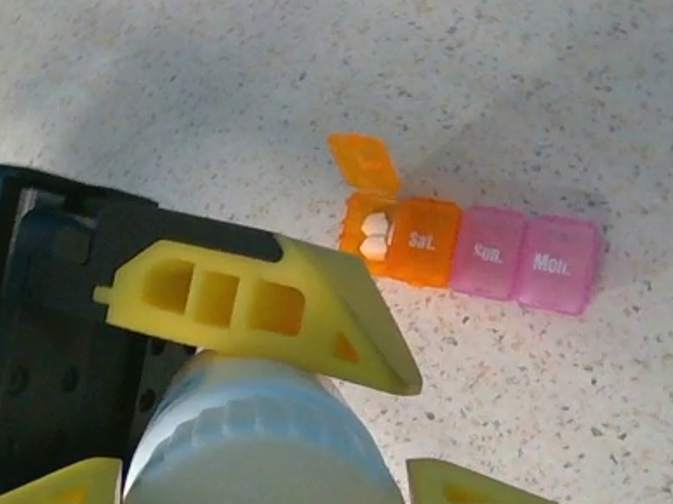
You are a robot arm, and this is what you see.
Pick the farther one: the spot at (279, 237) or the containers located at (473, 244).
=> The containers located at (473, 244).
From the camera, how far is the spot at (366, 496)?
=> About 8.0 centimeters.
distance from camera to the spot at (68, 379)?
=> About 15.6 centimeters.
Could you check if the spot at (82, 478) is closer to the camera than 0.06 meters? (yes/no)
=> No.
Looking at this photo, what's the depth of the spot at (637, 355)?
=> About 29.7 centimeters.
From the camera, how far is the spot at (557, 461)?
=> About 30.3 centimeters.
